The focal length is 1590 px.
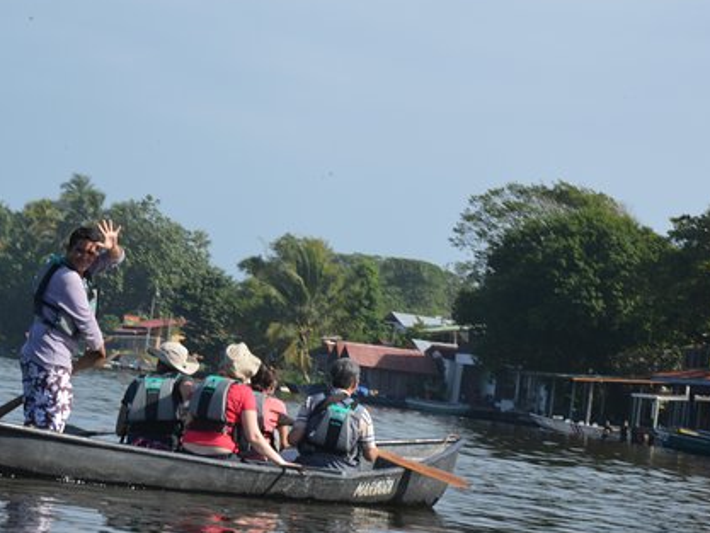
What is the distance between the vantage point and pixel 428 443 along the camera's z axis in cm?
2077

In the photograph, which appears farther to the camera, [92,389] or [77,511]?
[92,389]

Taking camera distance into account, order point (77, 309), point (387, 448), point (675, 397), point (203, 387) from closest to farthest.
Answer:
1. point (77, 309)
2. point (203, 387)
3. point (387, 448)
4. point (675, 397)

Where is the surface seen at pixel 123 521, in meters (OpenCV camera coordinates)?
(-1.95, 2.15, 13.58)

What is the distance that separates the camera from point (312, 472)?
16708mm

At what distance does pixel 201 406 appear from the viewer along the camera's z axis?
16.1 m

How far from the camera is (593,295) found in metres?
79.1

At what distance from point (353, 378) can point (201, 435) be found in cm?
164

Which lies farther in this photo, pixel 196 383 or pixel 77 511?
pixel 196 383

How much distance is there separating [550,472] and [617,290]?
48.8m

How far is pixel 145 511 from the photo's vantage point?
14484mm

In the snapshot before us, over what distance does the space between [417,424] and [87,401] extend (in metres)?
20.5

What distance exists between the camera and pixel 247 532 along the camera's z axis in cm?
1417

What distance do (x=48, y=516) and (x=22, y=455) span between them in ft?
6.35

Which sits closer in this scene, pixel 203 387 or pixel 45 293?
pixel 45 293

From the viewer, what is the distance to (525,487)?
84.5ft

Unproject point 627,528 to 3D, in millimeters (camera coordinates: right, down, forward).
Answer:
(3447, 3321, 20074)

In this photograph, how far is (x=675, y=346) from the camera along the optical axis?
78.5 m

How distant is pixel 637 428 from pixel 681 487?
30.0m

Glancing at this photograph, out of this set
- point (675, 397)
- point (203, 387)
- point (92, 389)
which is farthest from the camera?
point (675, 397)

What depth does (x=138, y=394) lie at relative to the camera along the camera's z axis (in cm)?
1622

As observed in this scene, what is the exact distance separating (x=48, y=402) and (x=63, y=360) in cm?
75

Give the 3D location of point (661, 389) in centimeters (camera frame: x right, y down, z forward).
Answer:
(1467, 588, 7578)
